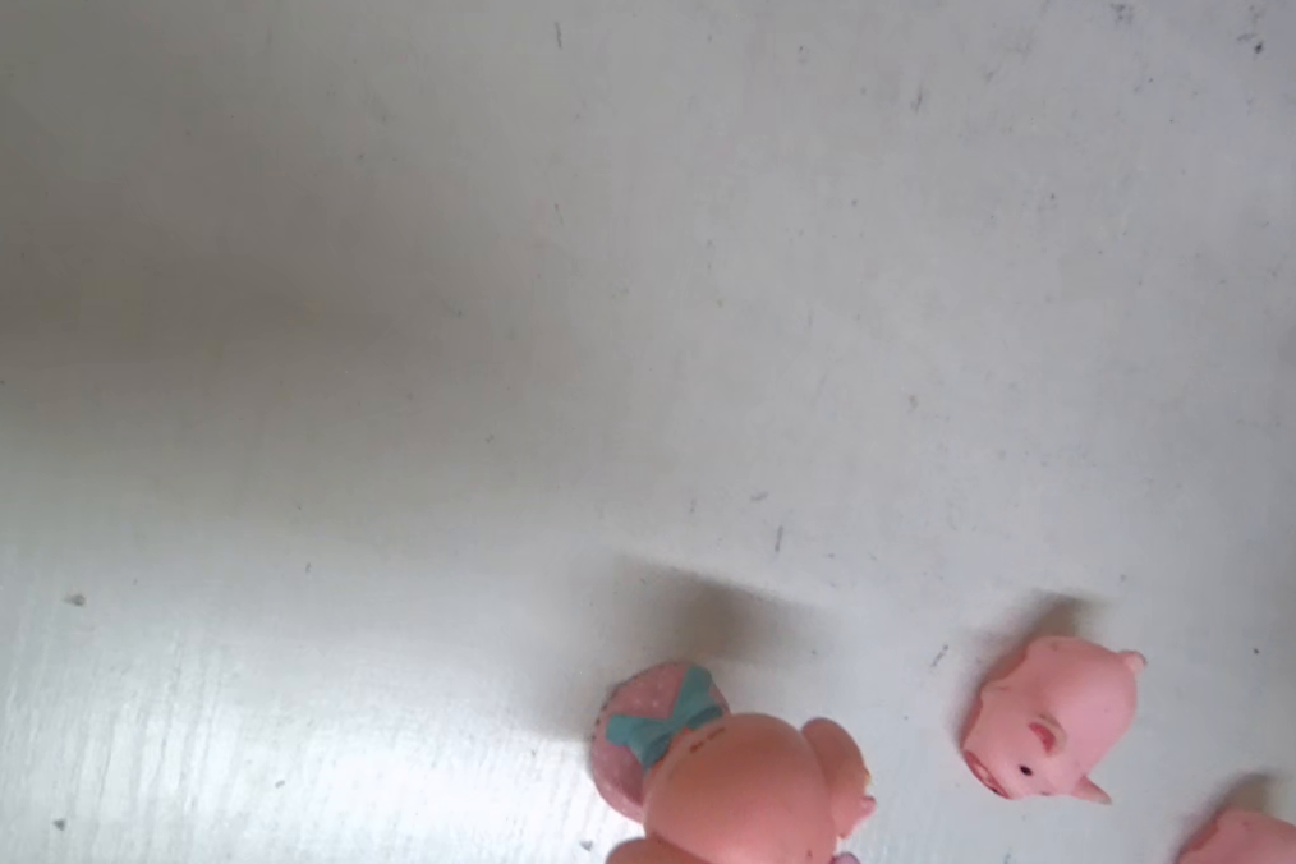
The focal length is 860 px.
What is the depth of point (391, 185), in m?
0.17
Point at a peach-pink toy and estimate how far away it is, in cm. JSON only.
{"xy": [1051, 717], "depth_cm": 21.9}
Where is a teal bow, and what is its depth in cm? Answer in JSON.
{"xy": [642, 734], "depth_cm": 19.4}
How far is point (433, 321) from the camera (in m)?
0.18
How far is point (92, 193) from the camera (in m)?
0.16
